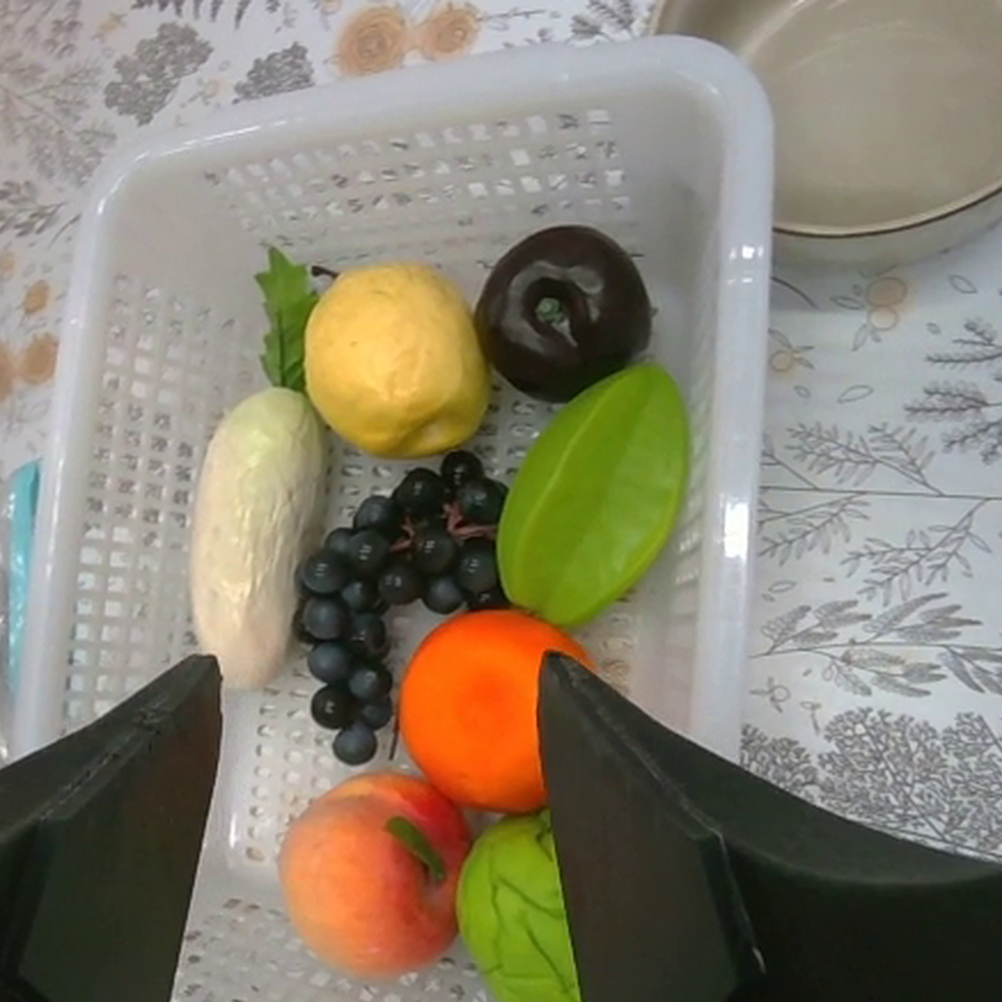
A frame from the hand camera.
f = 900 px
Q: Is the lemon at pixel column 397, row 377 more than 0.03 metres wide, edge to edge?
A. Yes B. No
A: A
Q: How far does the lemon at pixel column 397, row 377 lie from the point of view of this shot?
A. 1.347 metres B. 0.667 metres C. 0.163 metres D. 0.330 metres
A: D
